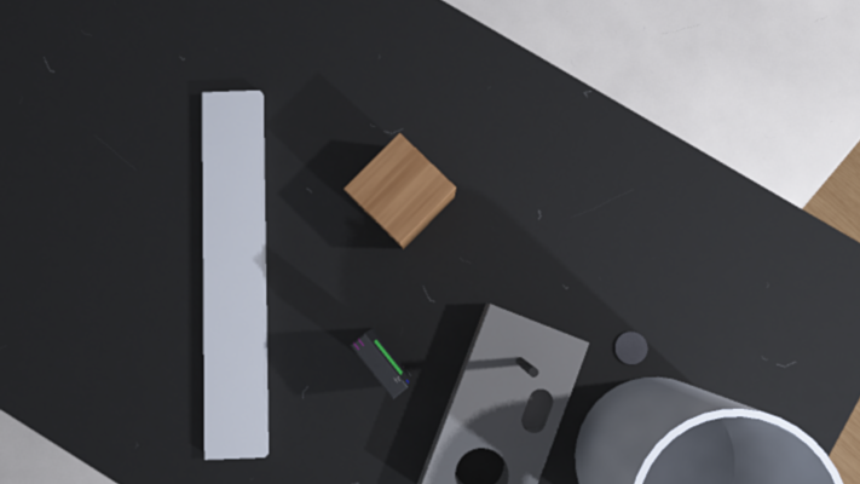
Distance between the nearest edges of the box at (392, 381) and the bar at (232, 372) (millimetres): 54
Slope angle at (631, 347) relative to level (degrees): 0
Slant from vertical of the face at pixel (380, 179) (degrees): 90
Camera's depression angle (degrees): 86
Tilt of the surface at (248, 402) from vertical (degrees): 90
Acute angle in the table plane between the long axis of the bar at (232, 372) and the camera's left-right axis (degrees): 88
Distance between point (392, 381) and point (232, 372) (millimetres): 103
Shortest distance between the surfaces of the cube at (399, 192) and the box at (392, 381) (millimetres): 48
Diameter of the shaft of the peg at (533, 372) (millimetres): 5
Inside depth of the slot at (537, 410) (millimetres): 12
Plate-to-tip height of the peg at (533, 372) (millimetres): 54
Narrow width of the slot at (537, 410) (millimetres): 13
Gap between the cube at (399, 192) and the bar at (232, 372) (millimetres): 51
